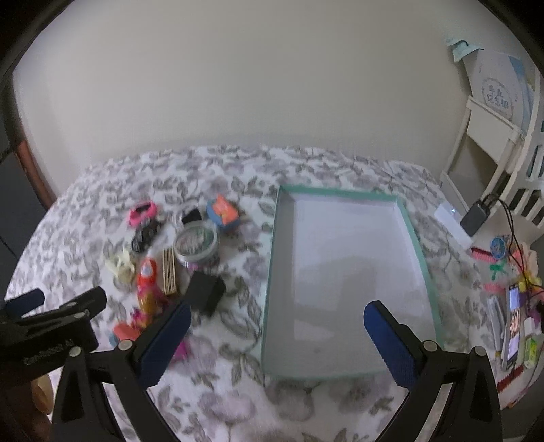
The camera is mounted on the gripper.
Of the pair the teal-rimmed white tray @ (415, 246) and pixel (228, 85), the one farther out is pixel (228, 85).
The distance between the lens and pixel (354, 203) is 369 mm.
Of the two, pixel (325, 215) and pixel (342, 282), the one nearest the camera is pixel (342, 282).
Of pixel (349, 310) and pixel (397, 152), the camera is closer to pixel (349, 310).
